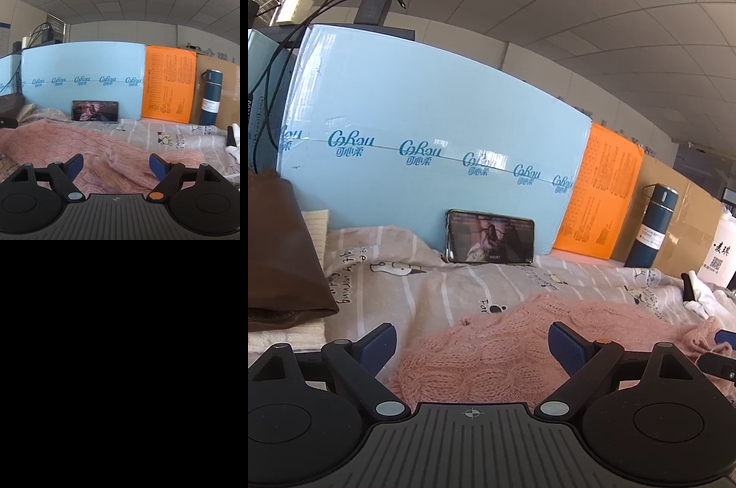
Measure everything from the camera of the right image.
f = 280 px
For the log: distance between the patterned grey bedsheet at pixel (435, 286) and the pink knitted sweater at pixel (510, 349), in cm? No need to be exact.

approx. 11 centimetres

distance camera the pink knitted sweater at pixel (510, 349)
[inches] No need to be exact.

approx. 8 inches

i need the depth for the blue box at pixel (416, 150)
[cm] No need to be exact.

approx. 33 centimetres

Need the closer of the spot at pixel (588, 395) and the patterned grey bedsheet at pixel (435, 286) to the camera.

the spot at pixel (588, 395)

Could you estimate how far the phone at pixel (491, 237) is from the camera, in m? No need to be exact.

approx. 0.42 metres

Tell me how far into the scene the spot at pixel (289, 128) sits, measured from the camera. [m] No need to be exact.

approx. 0.23 metres

